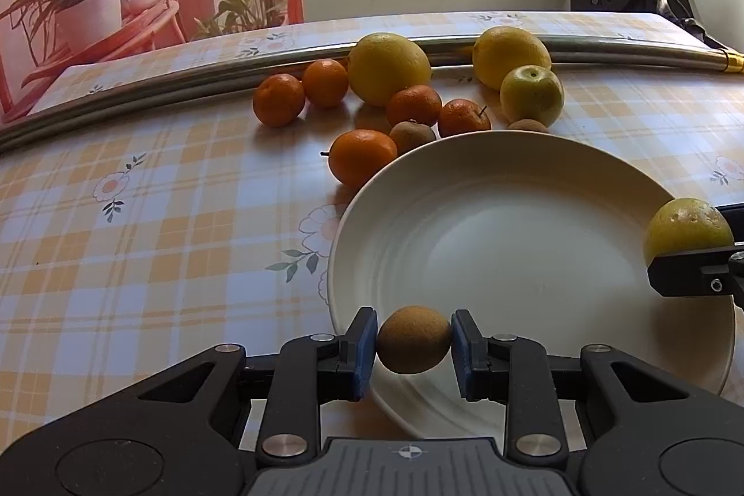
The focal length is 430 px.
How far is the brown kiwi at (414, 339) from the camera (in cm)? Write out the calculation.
Physical size ≈ 2.3 cm
Edges: (414, 305), (414, 373)
Apparent size = 373 - 305 = 68 px
Depth = focal length * physical size / apparent size = 430 * 2.3 / 68 = 14.5 cm
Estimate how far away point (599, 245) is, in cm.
22.1
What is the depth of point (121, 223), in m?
0.230
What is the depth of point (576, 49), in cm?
36.9
